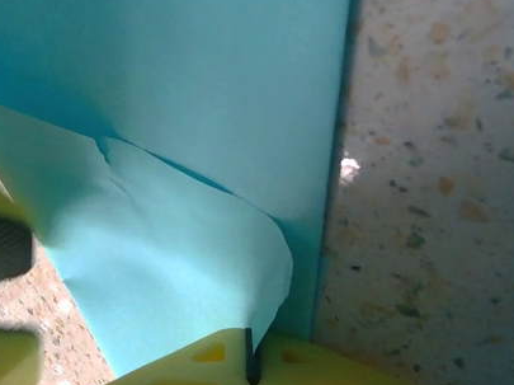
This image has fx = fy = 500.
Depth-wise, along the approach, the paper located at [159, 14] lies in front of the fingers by 1.3 centimetres.
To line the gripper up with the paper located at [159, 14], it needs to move 1.6 centimetres to the left.
